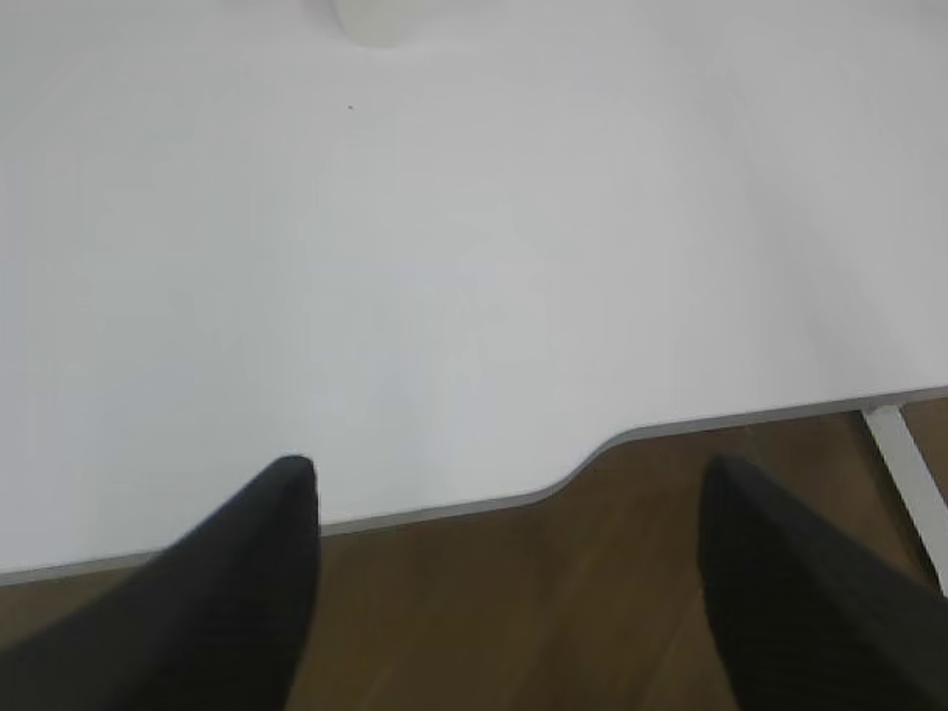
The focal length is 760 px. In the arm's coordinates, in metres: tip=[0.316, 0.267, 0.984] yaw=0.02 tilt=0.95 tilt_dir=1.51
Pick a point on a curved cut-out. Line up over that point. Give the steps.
Curved cut-out: at (590, 459)
Spot straight below the gripper: (435, 700)
Gap right in the image ≈ 0.070 m
Gap up in the image ≈ 0.108 m
Image right, in the arm's axes = (cos(yaw), sin(yaw)) = (cos(0.02), sin(0.02)) = (1.000, 0.020)
Image up, in the arm's axes = (-sin(yaw), cos(yaw)) = (-0.020, 1.000)
Move = gap right · image right + gap up · image up = 0.070 · (1.000, 0.020) + 0.108 · (-0.020, 1.000) = (0.068, 0.109) m
Target = tip + move = (0.316, 0.267) + (0.068, 0.109) = (0.384, 0.376) m
Length of the move = √(0.068² + 0.109²) = 0.128 m
Lined up to begin with (within 0.02 m)? 0.128 ≥ 0.02, so no
